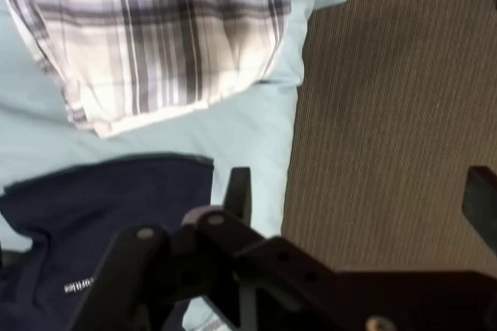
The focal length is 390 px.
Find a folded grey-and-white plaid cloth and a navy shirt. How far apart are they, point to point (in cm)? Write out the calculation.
Folded grey-and-white plaid cloth: at (154, 29), depth ≈ 39.4 cm
Navy shirt: at (117, 197), depth ≈ 41.8 cm
Difference in the image plane ≈ 17.7 cm
Depth difference = 41.8 − 39.4 = 2.4 cm
Distance = √(difference in the image plane² + depth difference²) = √(17.7² + 2.4²) = 17.9 cm
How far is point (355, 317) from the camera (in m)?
0.071
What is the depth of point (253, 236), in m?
0.108
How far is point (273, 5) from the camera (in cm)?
40.4
